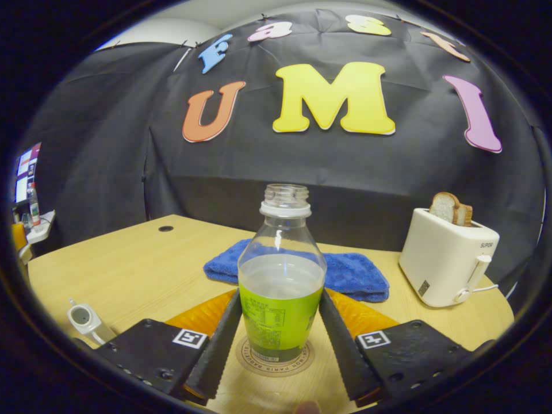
range to the point at <203, 324> (cm): 8.0
the point at <302, 138> z-depth (cm): 49.3
nearer of the point at <250, 305> and the point at <420, 165>: point at <250, 305>
camera-nearest of the point at <129, 255> and the point at <248, 317>: point at <248, 317>
measured depth of the point at <335, 136> (cm): 45.1
range the point at <203, 324> to the point at <248, 317> (cm): 4.1
